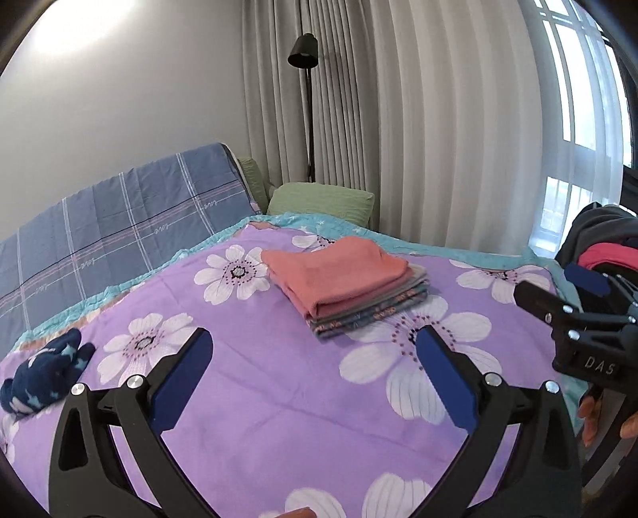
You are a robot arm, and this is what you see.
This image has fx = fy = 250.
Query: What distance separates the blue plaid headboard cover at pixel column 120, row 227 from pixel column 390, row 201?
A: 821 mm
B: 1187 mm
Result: B: 1187 mm
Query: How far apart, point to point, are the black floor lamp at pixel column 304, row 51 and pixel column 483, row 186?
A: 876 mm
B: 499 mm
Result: A: 876 mm
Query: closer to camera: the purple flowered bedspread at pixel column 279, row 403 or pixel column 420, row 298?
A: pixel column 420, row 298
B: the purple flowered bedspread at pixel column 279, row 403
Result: B: the purple flowered bedspread at pixel column 279, row 403
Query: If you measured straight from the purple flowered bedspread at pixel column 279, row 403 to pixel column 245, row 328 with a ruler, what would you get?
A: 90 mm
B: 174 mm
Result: B: 174 mm
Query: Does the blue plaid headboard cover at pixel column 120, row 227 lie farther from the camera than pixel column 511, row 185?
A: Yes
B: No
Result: A: Yes
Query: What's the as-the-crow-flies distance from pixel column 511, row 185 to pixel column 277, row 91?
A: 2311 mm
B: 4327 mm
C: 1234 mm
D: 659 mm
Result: C: 1234 mm
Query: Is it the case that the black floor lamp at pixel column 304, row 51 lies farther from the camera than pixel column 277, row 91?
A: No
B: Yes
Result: A: No
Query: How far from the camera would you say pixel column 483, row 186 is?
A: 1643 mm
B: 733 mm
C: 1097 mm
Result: B: 733 mm
